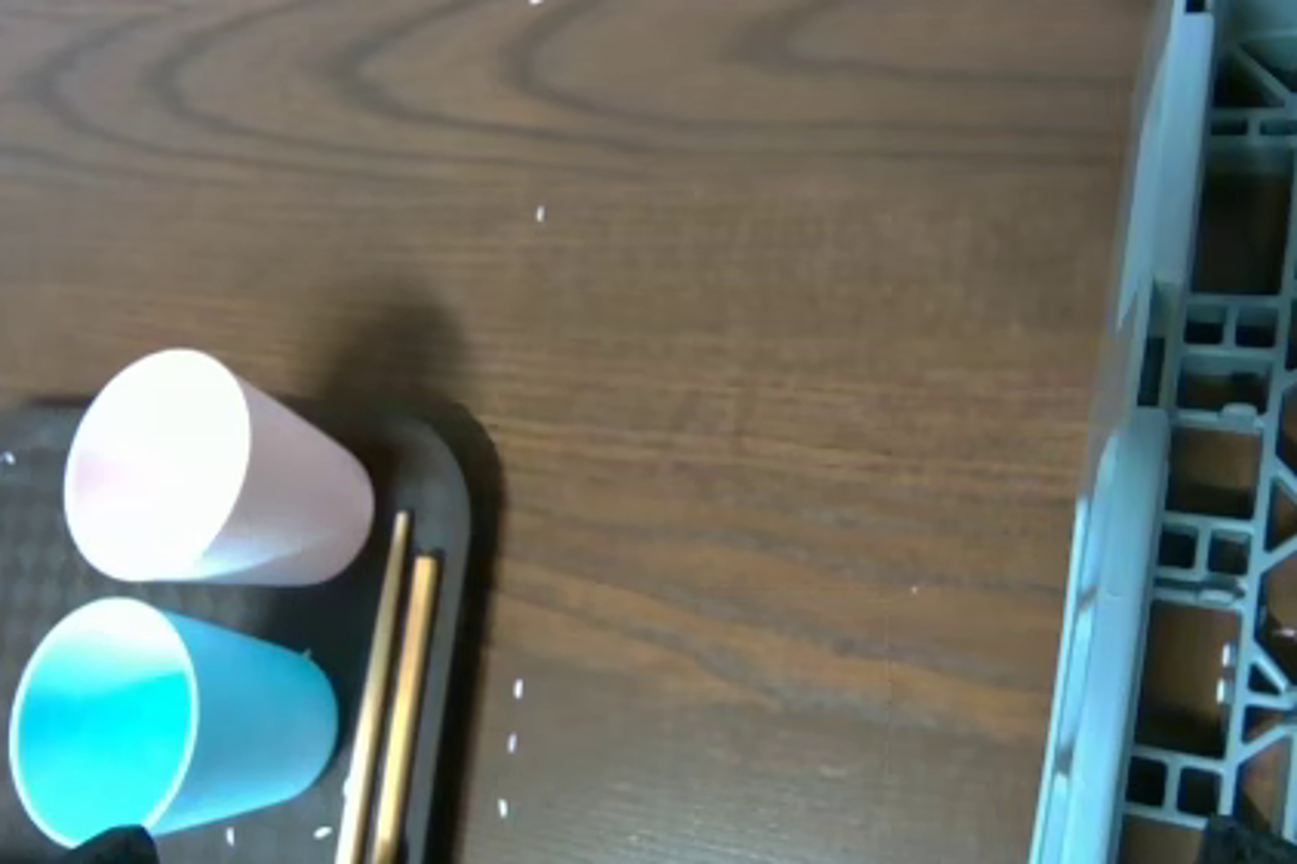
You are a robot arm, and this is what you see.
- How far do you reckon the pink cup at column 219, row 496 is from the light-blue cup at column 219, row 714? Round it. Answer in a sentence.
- It's about 7 centimetres.
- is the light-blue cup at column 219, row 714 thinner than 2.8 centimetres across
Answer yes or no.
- no
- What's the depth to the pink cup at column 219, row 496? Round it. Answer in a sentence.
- I'd say 32 centimetres.
